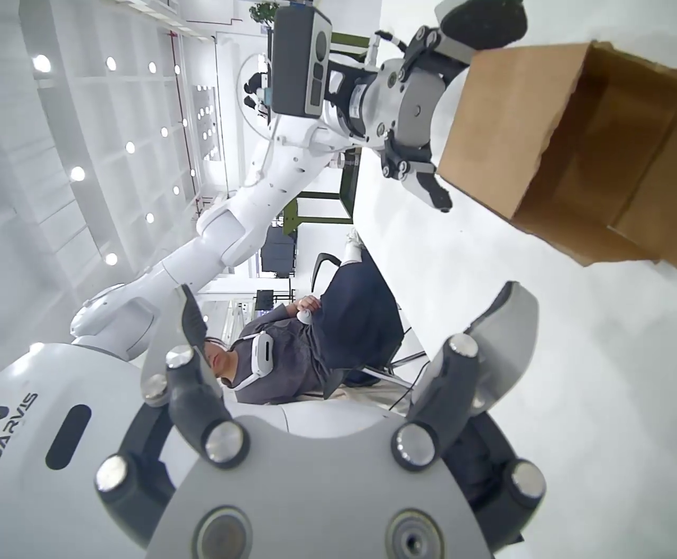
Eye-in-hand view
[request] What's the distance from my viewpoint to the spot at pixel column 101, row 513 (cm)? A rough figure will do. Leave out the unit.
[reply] 22
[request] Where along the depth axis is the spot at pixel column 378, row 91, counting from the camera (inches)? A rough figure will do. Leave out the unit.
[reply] 9
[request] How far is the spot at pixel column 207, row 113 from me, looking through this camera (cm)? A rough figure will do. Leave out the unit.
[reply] 649
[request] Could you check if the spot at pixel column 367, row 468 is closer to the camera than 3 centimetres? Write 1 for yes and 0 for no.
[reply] 0
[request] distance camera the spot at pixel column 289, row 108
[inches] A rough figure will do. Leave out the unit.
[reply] 7
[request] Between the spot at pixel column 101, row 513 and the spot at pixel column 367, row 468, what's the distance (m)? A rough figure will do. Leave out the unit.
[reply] 0.36
